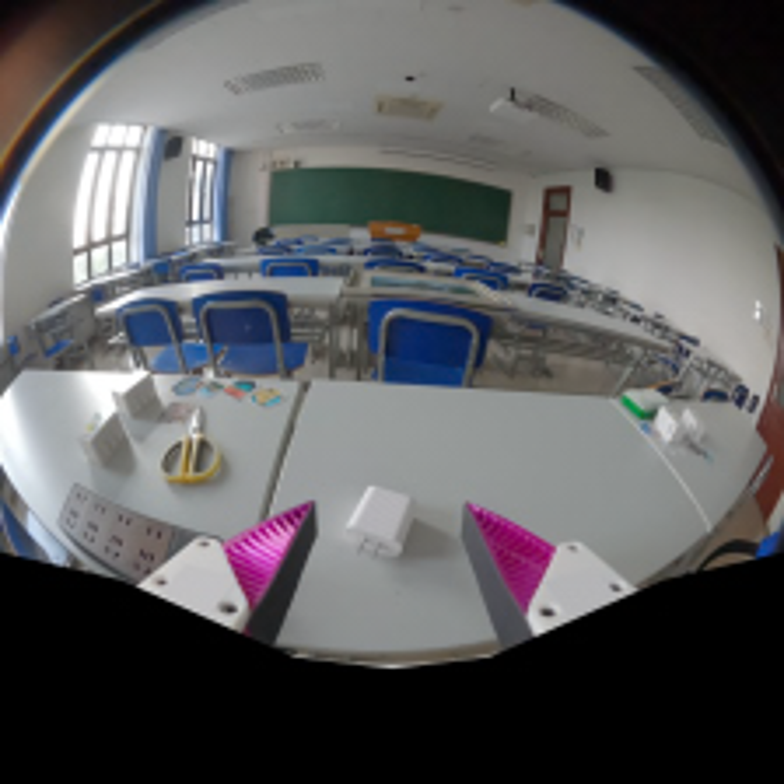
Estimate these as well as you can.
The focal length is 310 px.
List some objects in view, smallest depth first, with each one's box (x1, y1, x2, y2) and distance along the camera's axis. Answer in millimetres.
- white box: [346, 486, 413, 556]; 239 mm
- yellow-handled scissors: [161, 410, 220, 483]; 288 mm
- white box: [112, 374, 161, 416]; 359 mm
- blue chair: [116, 298, 210, 374]; 893 mm
- blue chair: [368, 301, 494, 385]; 944 mm
- blue chair: [192, 290, 308, 378]; 966 mm
- blue chair: [178, 262, 224, 284]; 1556 mm
- blue chair: [259, 256, 318, 276]; 1754 mm
- blue chair: [455, 266, 508, 290]; 1853 mm
- black wall speaker: [595, 168, 612, 192]; 3221 mm
- blue curtain: [214, 147, 234, 242]; 4385 mm
- brown door: [536, 186, 570, 270]; 5138 mm
- green chalkboard: [270, 168, 511, 242]; 6091 mm

